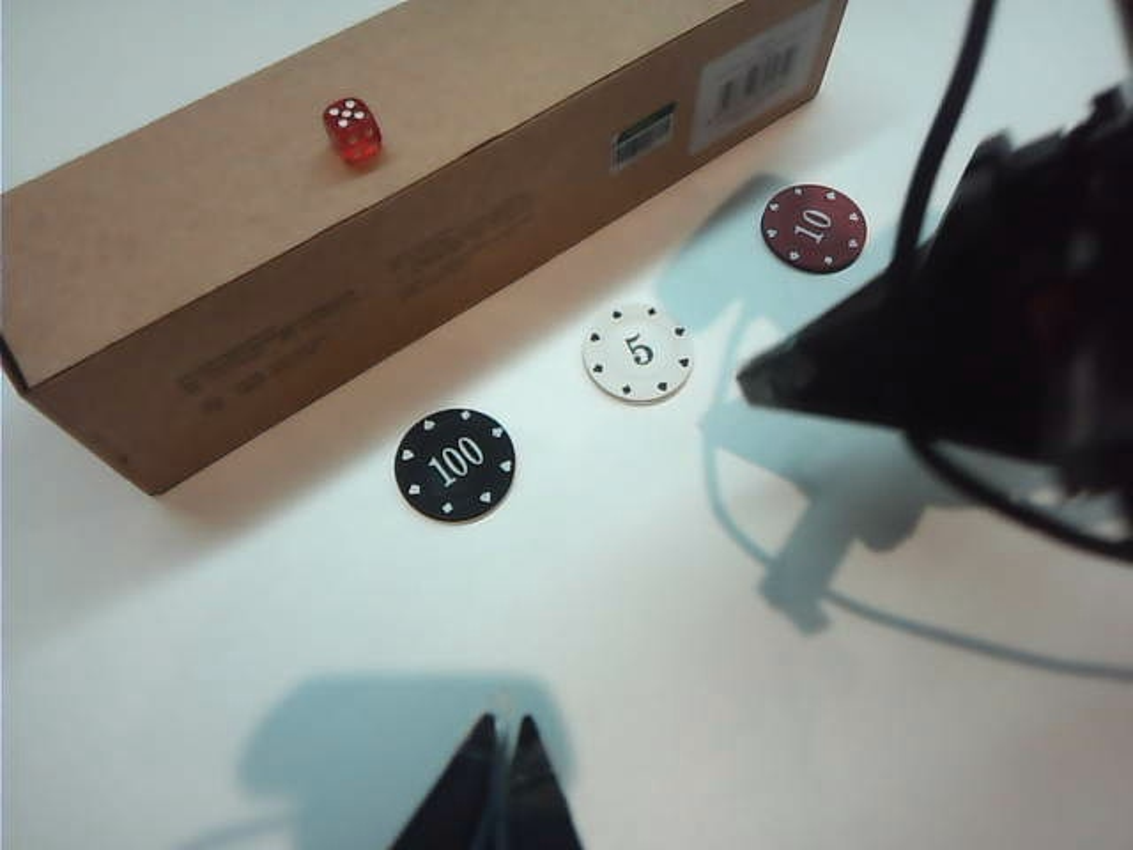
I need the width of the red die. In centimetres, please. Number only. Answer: 1.3
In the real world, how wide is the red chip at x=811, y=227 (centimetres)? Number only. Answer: 3.9
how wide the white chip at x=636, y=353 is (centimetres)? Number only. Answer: 3.8
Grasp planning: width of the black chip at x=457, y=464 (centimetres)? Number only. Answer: 3.8
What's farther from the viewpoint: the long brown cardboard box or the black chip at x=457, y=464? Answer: black chip
